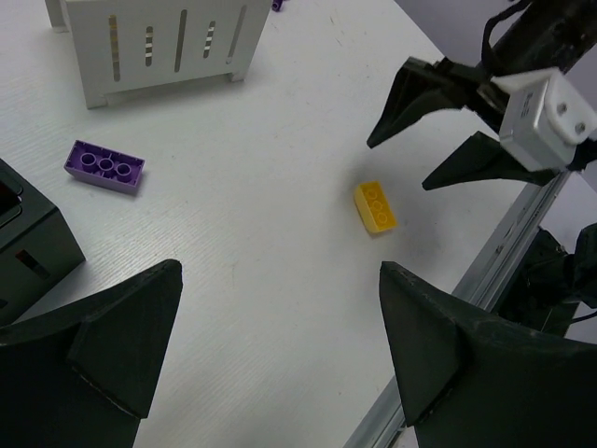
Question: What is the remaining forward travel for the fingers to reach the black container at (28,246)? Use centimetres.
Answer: 5.0

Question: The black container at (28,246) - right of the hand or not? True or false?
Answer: false

